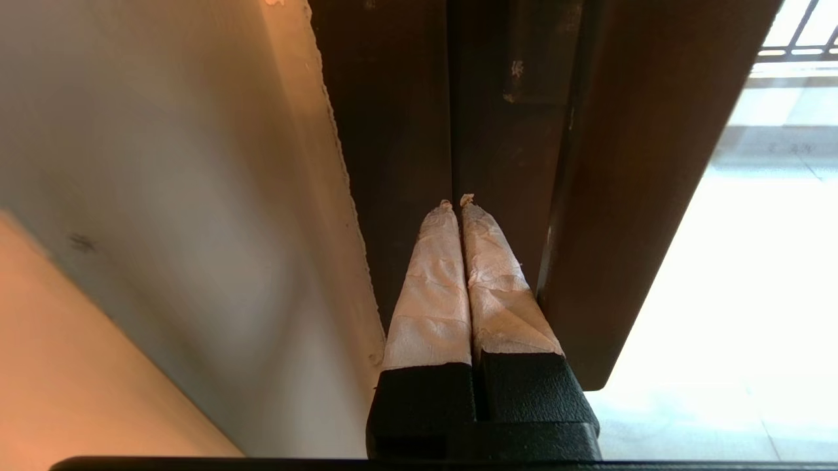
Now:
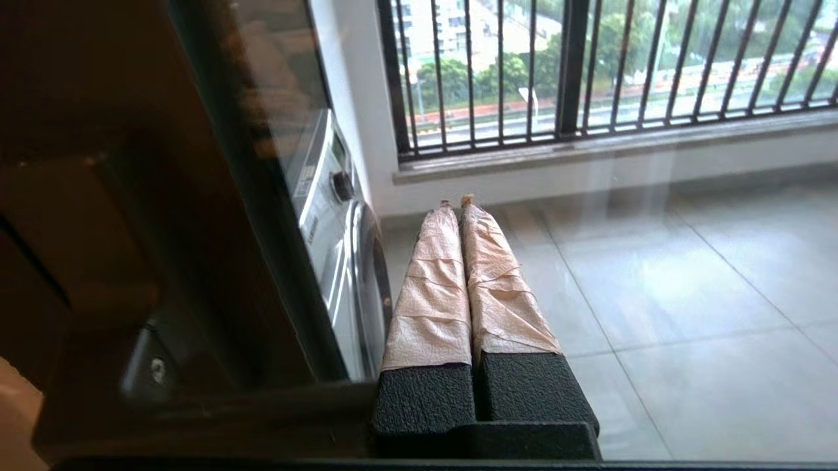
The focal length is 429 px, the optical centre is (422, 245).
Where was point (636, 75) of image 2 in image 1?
out of view
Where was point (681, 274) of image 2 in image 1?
[794, 220]
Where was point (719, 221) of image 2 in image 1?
out of view
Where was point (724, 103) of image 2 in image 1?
out of view
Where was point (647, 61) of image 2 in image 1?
out of view
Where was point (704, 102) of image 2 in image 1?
out of view
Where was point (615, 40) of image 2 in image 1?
out of view
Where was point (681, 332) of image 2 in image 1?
[786, 280]
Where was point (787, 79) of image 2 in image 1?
out of view
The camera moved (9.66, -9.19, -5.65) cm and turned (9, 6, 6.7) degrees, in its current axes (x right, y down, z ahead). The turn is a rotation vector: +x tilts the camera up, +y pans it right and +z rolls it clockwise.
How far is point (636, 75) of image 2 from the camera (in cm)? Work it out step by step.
Same point in image 1: out of view, so can't triangulate
Depth by eye ≈ 164.7 cm
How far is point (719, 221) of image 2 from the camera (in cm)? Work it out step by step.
Same point in image 1: out of view, so can't triangulate
Depth by eye ≈ 165.9 cm
